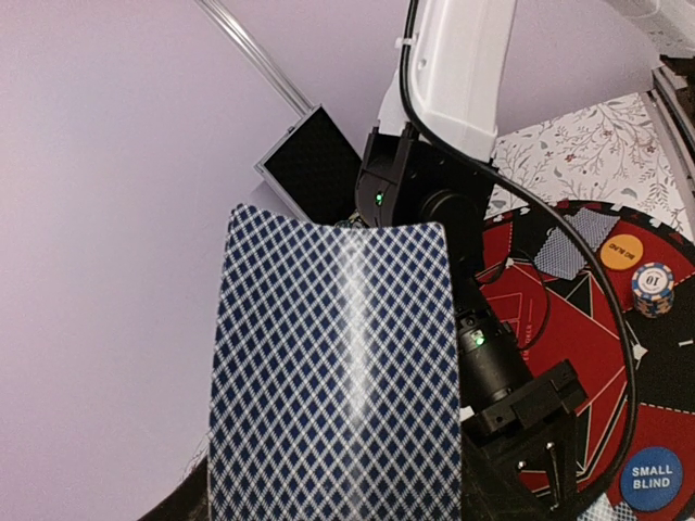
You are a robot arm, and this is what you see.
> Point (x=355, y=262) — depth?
around 95 millimeters
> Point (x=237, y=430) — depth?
around 70 millimeters
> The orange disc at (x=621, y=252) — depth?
around 308 millimeters
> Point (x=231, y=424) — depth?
around 70 millimeters
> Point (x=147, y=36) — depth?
around 618 millimeters
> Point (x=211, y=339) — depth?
around 639 millimeters
